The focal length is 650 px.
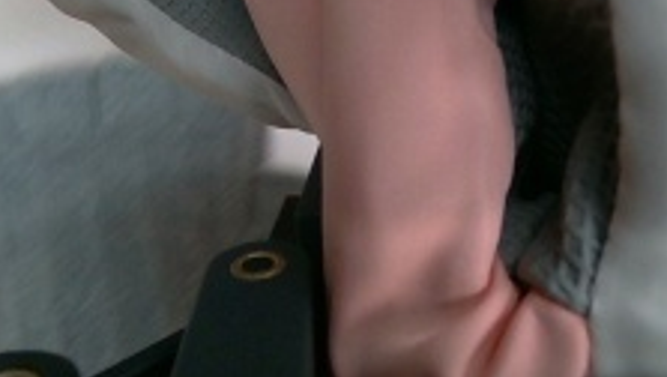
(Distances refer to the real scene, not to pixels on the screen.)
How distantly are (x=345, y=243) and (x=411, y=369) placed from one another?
1.4 cm

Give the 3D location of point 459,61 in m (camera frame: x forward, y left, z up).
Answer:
(0.061, -0.012, 0.012)

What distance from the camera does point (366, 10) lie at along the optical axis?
0.062 m

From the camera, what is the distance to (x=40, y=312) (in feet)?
0.693

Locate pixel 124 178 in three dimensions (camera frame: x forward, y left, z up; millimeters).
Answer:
(222, 66, 4)

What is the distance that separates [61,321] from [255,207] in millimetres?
66

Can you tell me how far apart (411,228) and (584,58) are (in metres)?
0.024

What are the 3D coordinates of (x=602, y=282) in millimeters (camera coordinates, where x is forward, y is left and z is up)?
(60, -26, -9)

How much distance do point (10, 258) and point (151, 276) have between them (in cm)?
4.0

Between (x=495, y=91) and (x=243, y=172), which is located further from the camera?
(x=243, y=172)

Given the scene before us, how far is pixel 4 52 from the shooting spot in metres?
0.220

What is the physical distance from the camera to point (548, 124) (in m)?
0.069

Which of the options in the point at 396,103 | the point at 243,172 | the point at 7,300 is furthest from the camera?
the point at 243,172

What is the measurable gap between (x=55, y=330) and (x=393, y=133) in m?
0.178

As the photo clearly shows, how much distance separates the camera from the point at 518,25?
6.8 centimetres

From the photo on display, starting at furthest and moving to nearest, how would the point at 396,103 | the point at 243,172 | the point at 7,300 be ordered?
the point at 243,172
the point at 7,300
the point at 396,103

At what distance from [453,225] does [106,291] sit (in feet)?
0.572

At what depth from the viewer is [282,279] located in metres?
0.075

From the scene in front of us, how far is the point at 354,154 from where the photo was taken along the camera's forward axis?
0.065 metres

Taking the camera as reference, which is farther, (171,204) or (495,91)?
(171,204)

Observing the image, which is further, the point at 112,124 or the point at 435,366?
the point at 112,124

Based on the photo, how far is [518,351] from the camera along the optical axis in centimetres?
6.3

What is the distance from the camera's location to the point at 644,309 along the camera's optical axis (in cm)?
5.9
